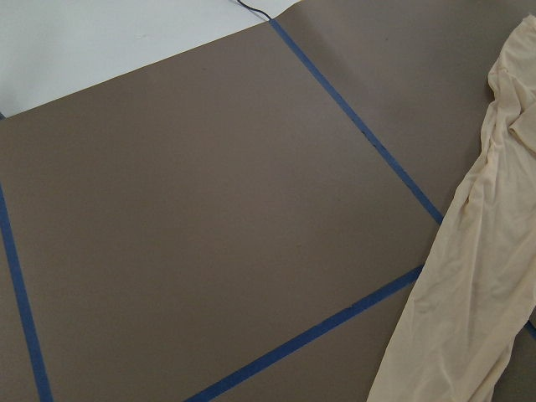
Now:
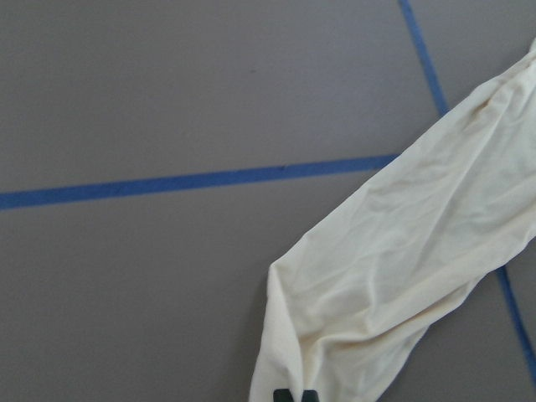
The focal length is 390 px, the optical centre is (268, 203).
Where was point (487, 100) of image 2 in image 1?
[467, 198]
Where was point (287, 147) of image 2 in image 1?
[347, 290]
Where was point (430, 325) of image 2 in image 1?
[494, 385]
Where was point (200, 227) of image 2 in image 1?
[316, 373]
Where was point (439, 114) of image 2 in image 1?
[438, 220]
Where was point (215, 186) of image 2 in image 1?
[313, 339]
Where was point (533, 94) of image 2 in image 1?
[498, 179]
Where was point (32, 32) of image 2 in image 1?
[152, 275]
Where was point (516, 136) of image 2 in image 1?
[498, 215]
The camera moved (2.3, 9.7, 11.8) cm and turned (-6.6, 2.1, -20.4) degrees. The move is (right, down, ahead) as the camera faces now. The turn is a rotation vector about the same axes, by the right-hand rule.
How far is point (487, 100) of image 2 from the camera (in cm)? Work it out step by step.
In image 1: (467, 198)
Lens distortion: small
Corrected for the turn = (467, 198) rotated by (6.6, -2.1, 20.4) degrees = (447, 220)
Shift in y = 220 - 100 = 120 px
Pixels from centre = 220 - 203 = 17 px
Depth = (focal length × move down - pixels from centre × move ahead) / shift = (390 × 9.7 - 17 × 11.8) / 120 = (3783 - 200.6) / 120 = 3582.4 / 120 = 29.9 cm
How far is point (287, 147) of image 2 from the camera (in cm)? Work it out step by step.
In image 1: (347, 290)
Lens distortion: small
Corrected for the turn = (347, 290) rotated by (6.6, -2.1, 20.4) degrees = (304, 263)
Shift in y = 263 - 147 = 116 px
Pixels from centre = 263 - 203 = 60 px
Depth = (focal length × move down - pixels from centre × move ahead) / shift = (390 × 9.7 - 60 × 11.8) / 116 = (3783 - 708) / 116 = 3075 / 116 = 26.5 cm
